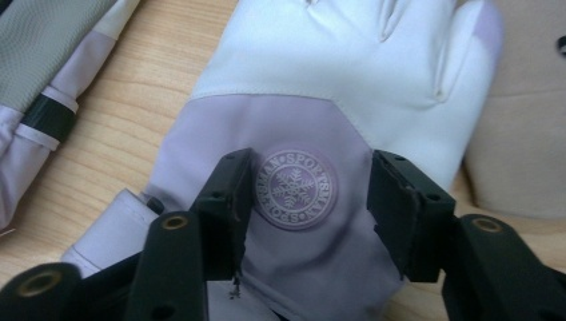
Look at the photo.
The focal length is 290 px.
1. What is the camera-frame offset (left/right, up/down, forward/back) of the snowflake badge seen at (295, 186) relative to the white glove seen at (341, 78)? Round it.
2cm to the left / 4cm down / 0cm back.
2. Is the snowflake badge less than 4cm wide from edge to edge?
Yes.
